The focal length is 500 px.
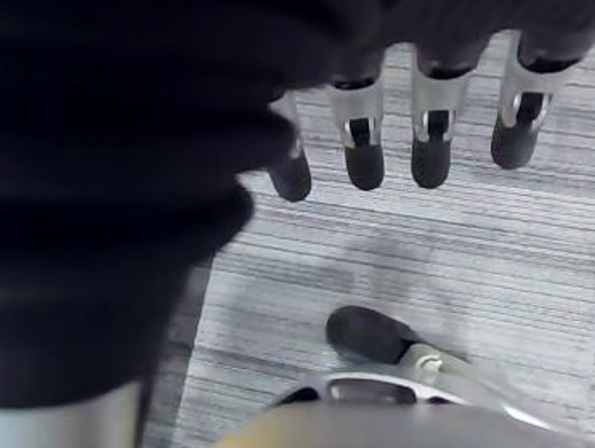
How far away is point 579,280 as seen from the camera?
1.741 feet

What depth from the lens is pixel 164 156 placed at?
58 mm

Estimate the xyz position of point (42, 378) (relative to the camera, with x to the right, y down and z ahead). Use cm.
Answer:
(-2.8, 1.7, 5.8)

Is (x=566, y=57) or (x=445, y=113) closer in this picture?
(x=566, y=57)

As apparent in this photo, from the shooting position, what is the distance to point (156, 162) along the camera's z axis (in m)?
0.058

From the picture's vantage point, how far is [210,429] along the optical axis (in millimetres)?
613

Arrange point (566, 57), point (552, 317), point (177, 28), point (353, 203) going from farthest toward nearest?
point (353, 203) → point (552, 317) → point (566, 57) → point (177, 28)

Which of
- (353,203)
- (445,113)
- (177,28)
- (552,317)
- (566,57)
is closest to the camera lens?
(177,28)

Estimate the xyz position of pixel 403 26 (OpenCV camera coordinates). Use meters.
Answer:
(0.020, -0.037, 0.095)

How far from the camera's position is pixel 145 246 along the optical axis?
0.059m

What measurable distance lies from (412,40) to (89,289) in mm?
77

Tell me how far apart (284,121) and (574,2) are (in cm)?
5.9

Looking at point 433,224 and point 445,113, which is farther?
point 433,224

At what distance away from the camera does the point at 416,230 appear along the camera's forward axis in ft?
1.925

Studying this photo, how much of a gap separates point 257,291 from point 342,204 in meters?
0.149

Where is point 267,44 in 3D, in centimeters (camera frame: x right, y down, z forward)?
(-0.3, -2.0, 6.0)

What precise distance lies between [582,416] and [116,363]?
0.586 m

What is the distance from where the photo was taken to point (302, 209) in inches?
24.66

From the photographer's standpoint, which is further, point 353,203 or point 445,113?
point 353,203

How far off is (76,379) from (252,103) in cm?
3.8

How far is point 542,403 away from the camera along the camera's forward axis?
1.712ft

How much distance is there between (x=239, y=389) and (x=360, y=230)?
0.788ft

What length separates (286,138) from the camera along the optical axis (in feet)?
0.233
